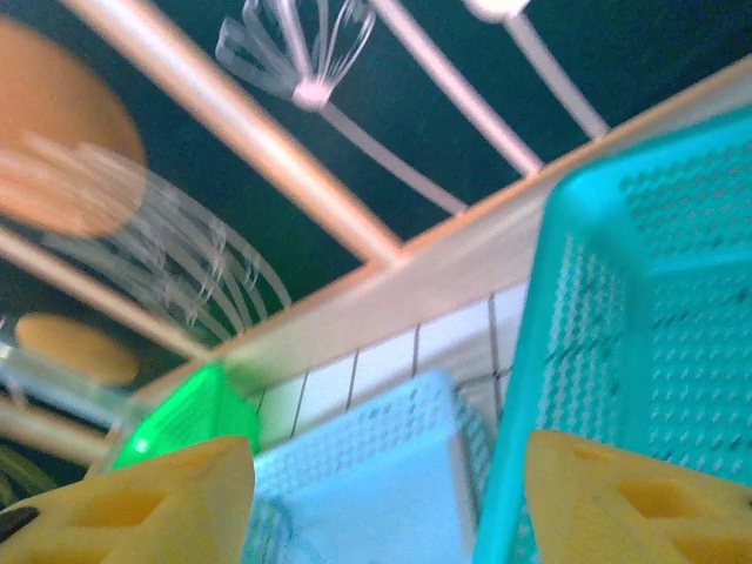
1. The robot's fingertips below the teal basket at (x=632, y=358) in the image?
Yes.
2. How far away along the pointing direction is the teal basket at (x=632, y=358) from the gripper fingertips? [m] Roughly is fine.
It's 0.21 m.
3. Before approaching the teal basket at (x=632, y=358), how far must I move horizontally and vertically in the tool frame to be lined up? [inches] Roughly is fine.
Shift 7 in to the right and 5 in down.
